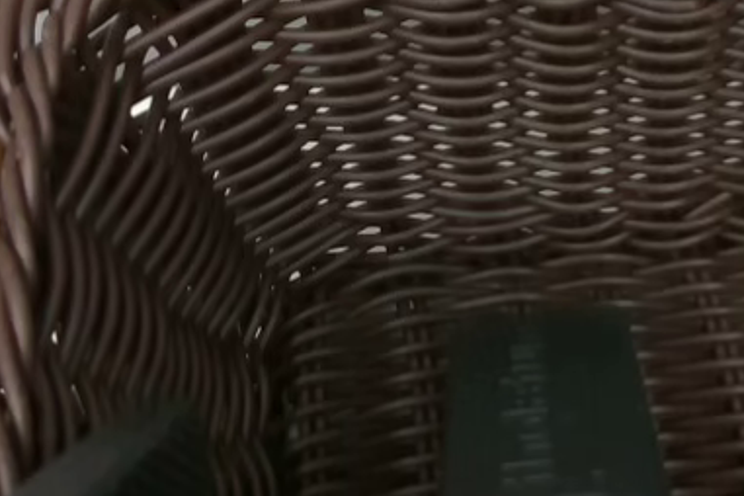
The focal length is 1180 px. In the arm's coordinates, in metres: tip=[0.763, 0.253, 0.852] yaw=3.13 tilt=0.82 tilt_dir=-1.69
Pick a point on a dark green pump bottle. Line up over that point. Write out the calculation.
Dark green pump bottle: pixel (543, 457)
Where the gripper would land: (537, 488)
Gap right in the picture ~ 0.002 m
Gap up in the picture ~ 0.005 m
Picture right, in the arm's axes = (cos(yaw), sin(yaw)) = (cos(3.13), sin(3.13)) = (-1.000, 0.012)
Picture up, in the arm's axes = (-sin(yaw), cos(yaw)) = (-0.012, -1.000)
Move = gap right * picture right + gap up * picture up = 0.002 * (-1.000, 0.012) + 0.005 * (-0.012, -1.000) = (-0.002, -0.005) m
New position = tip + move = (0.763, 0.253) + (-0.002, -0.005) = (0.761, 0.248) m
Length of the move = sqrt((-0.002)**2 + (-0.005)**2) = 0.005 m
Lined up to begin with (within 0.02 m)? 0.005 < 0.02, so yes
